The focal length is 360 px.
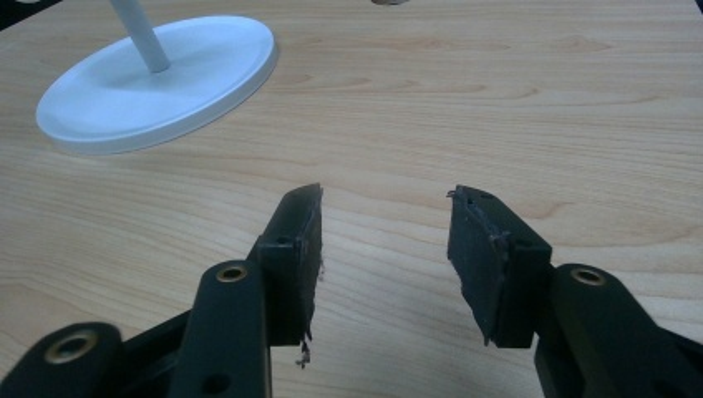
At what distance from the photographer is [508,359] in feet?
0.440

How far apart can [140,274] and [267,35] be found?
241mm

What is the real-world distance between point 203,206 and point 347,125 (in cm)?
10.5

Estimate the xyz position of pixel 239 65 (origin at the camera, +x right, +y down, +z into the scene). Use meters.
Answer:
(-0.093, -0.111, 0.300)

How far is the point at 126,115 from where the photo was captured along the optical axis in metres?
0.277

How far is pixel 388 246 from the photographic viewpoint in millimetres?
175

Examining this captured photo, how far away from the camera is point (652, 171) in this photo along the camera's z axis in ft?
0.592

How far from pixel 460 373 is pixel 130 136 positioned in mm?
258

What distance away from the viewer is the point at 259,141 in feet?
0.804

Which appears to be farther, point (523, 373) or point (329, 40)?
point (329, 40)

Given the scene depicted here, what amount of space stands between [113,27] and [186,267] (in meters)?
0.425

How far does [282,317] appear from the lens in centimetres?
7.8

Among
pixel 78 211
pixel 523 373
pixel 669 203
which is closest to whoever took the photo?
pixel 523 373

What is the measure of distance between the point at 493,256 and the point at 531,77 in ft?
0.718

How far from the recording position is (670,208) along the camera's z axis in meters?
0.166

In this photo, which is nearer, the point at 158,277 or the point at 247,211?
the point at 158,277

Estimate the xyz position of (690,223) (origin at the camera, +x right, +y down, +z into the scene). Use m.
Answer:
(0.151, 0.011, 0.159)

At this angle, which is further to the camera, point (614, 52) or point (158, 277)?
point (614, 52)

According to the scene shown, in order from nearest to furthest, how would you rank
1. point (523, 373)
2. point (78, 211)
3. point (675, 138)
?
point (523, 373) < point (675, 138) < point (78, 211)

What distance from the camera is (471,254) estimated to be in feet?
0.287

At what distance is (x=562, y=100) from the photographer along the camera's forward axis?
22.7cm

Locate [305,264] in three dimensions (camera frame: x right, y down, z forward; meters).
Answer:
(-0.010, 0.015, 0.080)

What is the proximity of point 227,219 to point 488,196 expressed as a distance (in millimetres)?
151
